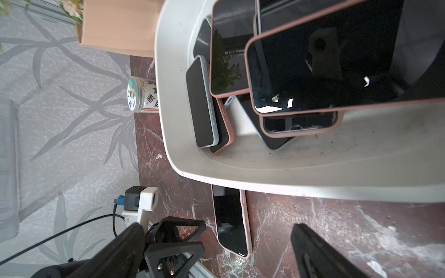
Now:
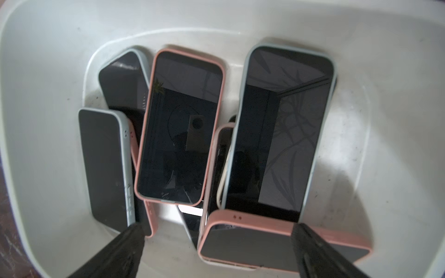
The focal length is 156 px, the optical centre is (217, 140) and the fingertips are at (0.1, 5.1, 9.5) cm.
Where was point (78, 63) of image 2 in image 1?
[184, 47]
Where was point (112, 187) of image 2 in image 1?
[201, 107]
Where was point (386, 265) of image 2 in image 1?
out of view
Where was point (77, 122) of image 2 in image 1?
[185, 80]
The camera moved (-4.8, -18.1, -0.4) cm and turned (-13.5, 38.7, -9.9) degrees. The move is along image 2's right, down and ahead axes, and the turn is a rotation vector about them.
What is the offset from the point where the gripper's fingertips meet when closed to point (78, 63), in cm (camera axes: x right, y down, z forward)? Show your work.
Same point in image 1: (184, 47)
Lens distortion: small
Corrected for the turn = (184, 47) rotated by (13.5, -38.7, 9.9) degrees = (33, -115)
Disparity in y = -115 - 63 = -178 px
Pixels from centre = -115 - 140 = -255 px
Depth = (focal length * move down - pixels from centre * move ahead) / disparity = (156 * (-18.1) - (-255) * (-0.4)) / (-178) = (-2823.6 - 102) / (-178) = -2925.6 / (-178) = 16.4 cm
Right of the camera ~ -14.7 cm
Down from the camera ~ -7.6 cm
From the fingertips = (right, down, depth) - fingertips = (-14.7, -7.6, 16.4) - (0.1, 5.1, 9.5) = (-14.8, -12.7, 6.9) cm
If I closed now, would that point be between the fingertips? no
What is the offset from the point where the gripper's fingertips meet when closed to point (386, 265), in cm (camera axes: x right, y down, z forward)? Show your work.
Same point in image 1: out of view, so can't triangulate
Depth by eye ~ 12.7 cm
Right of the camera ~ 13.8 cm
Down from the camera ~ 9.5 cm
From the fingertips = (right, down, depth) - fingertips = (13.8, 9.5, 12.7) - (0.1, 5.1, 9.5) = (13.7, 4.4, 3.2) cm
If I closed now, would that point be between the fingertips? no
